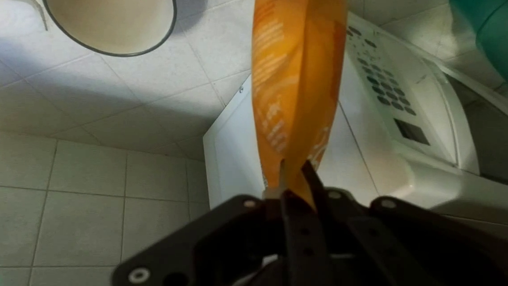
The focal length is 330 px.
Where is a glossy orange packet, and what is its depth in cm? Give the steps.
Position in the image: (279, 74)
Edge pixels: (252, 91), (338, 95)
Size in pixels = √((338 − 252)² + (95 − 91)²) = 86 px
True size ≈ 3.9 cm
Depth = focal length × true size / size in pixels = 330 × 3.9 / 86 = 15.0 cm
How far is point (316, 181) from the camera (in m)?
0.141
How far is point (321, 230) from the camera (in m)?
0.098
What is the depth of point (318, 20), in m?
0.141
